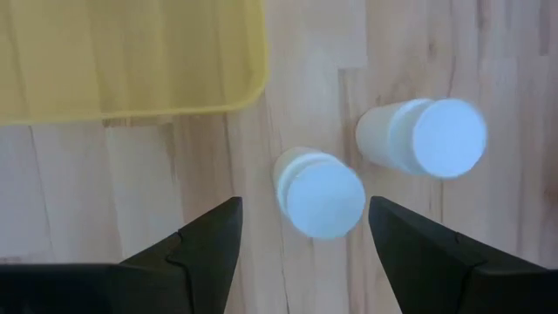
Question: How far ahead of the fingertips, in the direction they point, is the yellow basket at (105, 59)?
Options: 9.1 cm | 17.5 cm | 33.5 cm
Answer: 9.1 cm

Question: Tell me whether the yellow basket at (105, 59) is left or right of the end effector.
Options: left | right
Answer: left

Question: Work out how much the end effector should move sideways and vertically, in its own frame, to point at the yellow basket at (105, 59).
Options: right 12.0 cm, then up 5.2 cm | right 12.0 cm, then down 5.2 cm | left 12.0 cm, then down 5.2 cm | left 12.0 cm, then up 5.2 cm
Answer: left 12.0 cm, then up 5.2 cm

